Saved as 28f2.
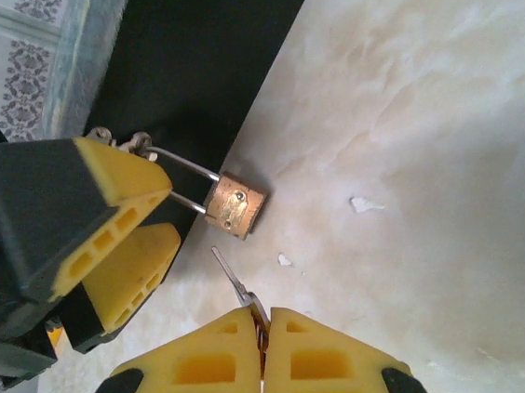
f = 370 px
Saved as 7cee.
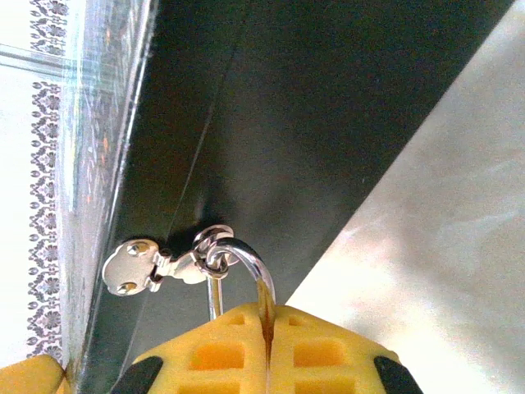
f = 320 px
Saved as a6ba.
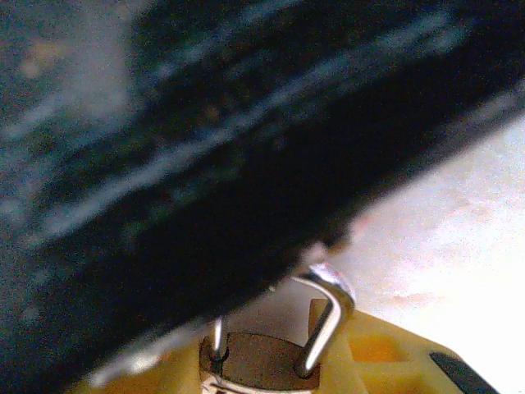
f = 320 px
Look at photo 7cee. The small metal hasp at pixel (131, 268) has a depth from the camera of 3 in.
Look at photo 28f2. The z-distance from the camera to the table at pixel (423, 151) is 5 in.
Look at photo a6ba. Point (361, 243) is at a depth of 4 in.
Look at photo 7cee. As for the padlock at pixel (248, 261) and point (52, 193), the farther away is point (52, 193).
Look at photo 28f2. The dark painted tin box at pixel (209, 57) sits 7 in from the camera.
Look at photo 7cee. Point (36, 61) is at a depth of 24 in.
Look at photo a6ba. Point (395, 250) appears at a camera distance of 4 in.
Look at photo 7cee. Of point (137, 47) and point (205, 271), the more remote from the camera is point (205, 271).
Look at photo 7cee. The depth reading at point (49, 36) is 22 in.
